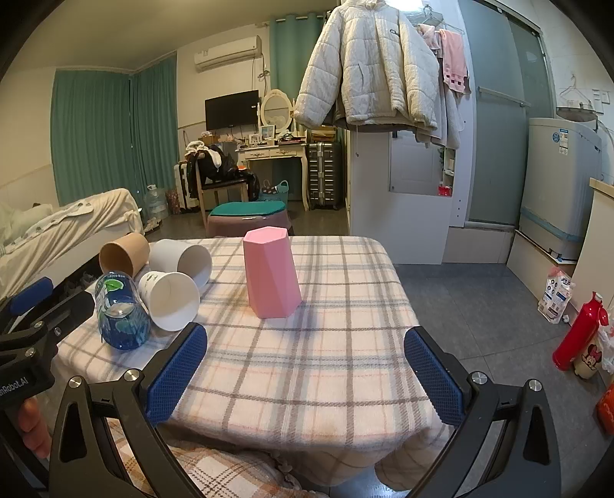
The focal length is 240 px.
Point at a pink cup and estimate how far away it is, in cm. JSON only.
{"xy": [273, 291], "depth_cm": 26.6}
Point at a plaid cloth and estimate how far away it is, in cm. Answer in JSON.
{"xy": [321, 384], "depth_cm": 19.2}
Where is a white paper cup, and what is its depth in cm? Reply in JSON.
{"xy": [171, 296], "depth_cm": 24.9}
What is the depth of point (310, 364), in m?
0.215
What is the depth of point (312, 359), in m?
0.220
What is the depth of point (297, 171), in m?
2.484
